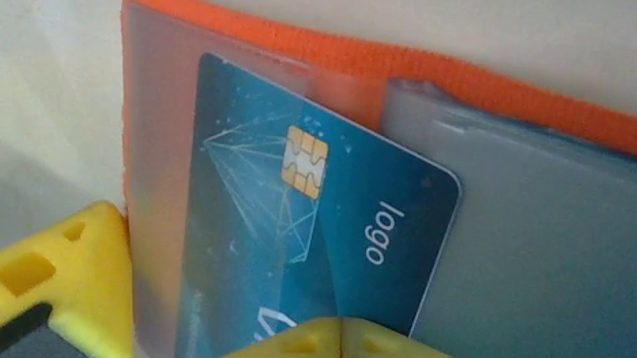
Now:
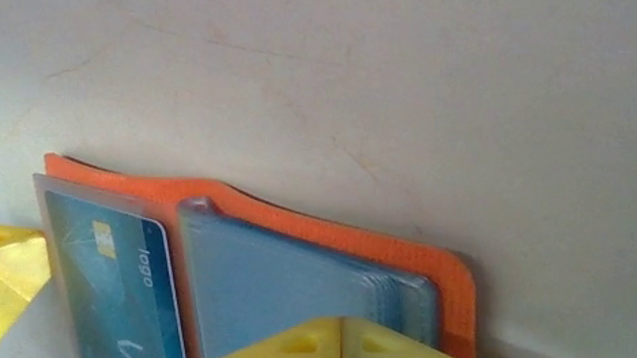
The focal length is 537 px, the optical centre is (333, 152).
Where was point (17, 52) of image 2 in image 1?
out of view
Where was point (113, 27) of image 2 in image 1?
out of view
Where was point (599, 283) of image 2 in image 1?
out of view
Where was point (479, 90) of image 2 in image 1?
out of view
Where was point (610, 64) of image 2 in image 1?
out of view
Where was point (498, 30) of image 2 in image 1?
out of view
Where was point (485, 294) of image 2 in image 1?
out of view
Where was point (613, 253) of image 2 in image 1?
out of view
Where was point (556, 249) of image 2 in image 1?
out of view
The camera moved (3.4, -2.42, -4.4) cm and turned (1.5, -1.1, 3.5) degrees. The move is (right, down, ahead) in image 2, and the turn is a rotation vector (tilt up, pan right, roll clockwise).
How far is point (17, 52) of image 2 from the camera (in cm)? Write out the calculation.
Match in image 1: out of view, so can't triangulate
Depth by eye ≈ 17.4 cm
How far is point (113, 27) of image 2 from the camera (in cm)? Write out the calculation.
Match in image 1: out of view, so can't triangulate
Depth by eye ≈ 14.1 cm
